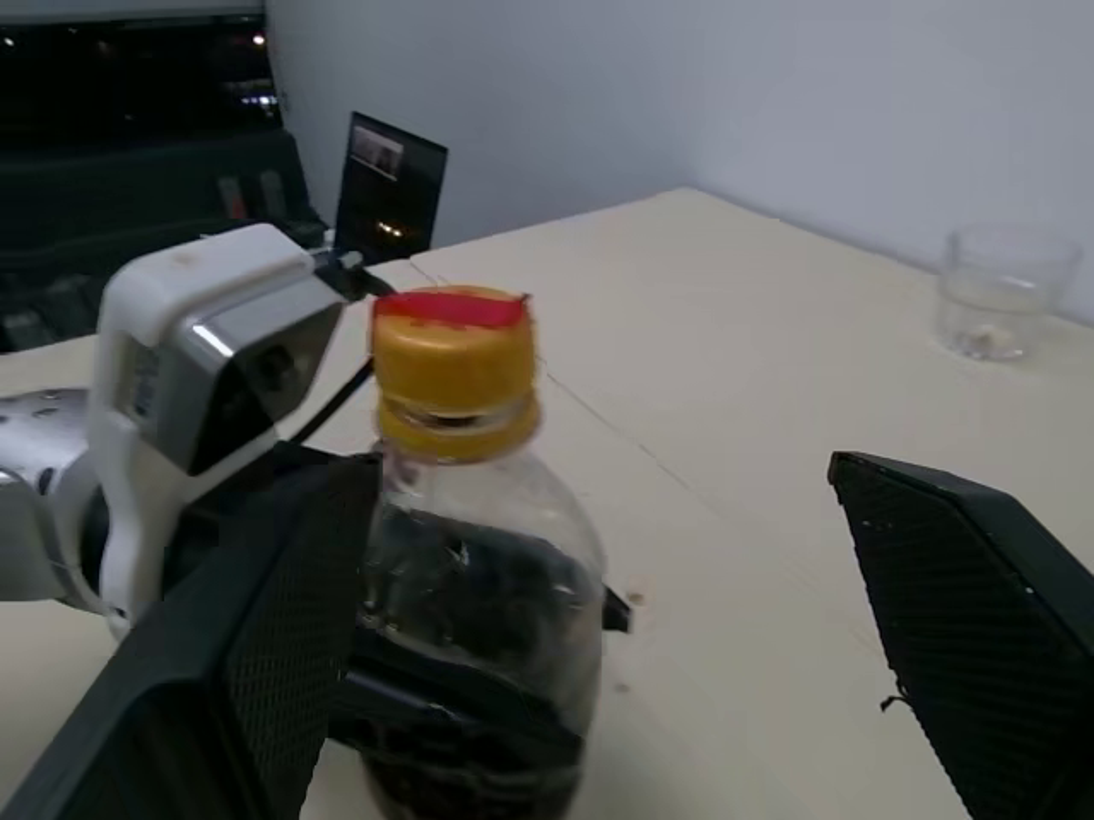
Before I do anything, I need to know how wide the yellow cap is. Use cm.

Looks like 2.7 centimeters.

